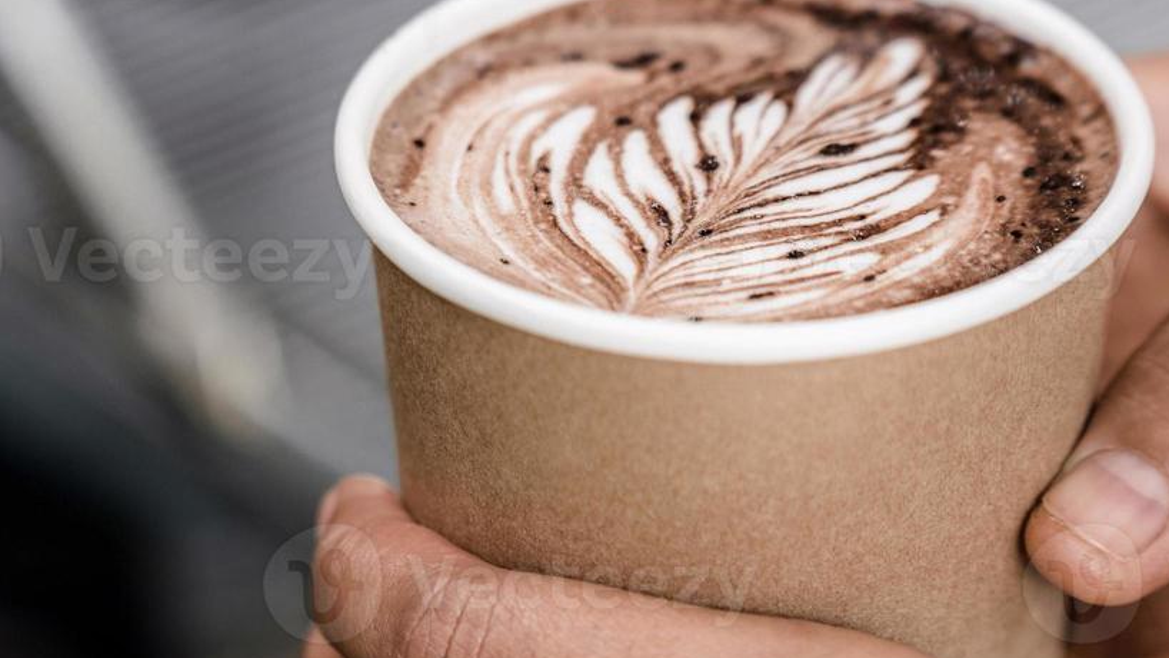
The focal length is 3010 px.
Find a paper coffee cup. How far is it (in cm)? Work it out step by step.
Location: (756, 408)
Endpoints: (353, 212), (1059, 464)
Size in pixels = sqrt((1059 - 353)**2 + (464 - 212)**2) = 750 px
Actual size ~ 7.9 cm
Depth = focal length * actual size / size in pixels = 3010 * 7.9 / 750 = 31.7 cm
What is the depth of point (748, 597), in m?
0.322
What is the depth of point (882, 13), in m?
0.372
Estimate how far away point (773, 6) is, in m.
0.377
